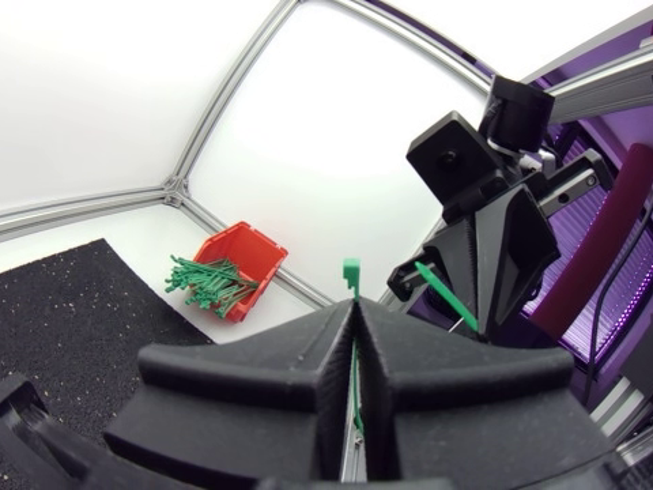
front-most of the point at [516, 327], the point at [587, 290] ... point at [516, 327]
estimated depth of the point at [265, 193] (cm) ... 83.9
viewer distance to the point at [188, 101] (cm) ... 69.0
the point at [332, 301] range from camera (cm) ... 87.5
